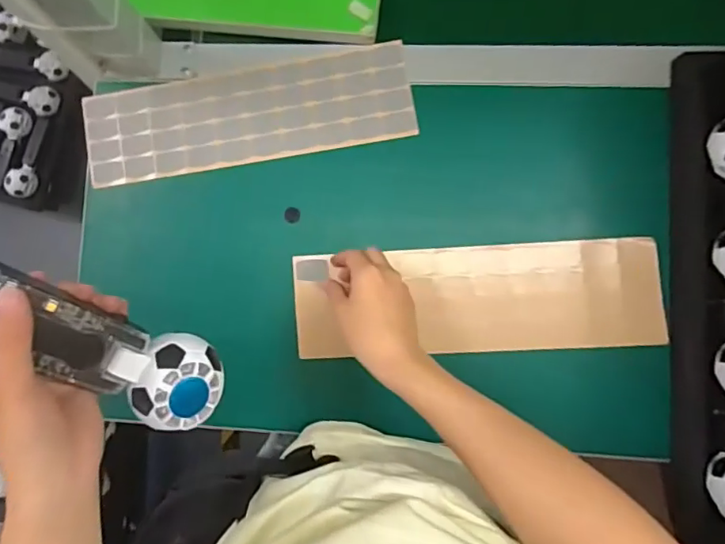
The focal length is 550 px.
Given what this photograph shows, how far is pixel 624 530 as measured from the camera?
34.4cm

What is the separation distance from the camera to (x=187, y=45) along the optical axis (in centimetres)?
53.1

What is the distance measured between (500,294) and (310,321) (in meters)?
0.184

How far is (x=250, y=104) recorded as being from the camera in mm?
537

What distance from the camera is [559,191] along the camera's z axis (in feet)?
1.872

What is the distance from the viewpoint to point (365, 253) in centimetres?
49.9

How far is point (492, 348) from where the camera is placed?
0.556 metres

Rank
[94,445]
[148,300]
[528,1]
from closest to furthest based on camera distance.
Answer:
[94,445]
[148,300]
[528,1]

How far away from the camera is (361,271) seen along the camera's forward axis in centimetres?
47.9

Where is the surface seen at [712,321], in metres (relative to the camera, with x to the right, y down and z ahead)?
(0.300, 0.038, 0.535)

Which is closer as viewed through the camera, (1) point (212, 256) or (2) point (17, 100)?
(1) point (212, 256)

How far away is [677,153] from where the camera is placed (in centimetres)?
55.3

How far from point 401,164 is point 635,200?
224 mm

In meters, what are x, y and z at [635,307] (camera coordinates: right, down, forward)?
(0.249, 0.029, 0.560)

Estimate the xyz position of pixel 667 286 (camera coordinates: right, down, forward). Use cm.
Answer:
(28.0, 0.9, 56.3)

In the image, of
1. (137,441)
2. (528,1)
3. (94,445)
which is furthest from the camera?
(137,441)

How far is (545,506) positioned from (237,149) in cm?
39.3

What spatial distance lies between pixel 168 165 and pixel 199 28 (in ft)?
0.573

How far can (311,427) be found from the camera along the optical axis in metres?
0.522

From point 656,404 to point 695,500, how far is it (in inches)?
3.11

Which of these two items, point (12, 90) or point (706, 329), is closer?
point (706, 329)

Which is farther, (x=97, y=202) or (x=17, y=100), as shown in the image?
(x=17, y=100)

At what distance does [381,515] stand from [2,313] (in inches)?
9.43
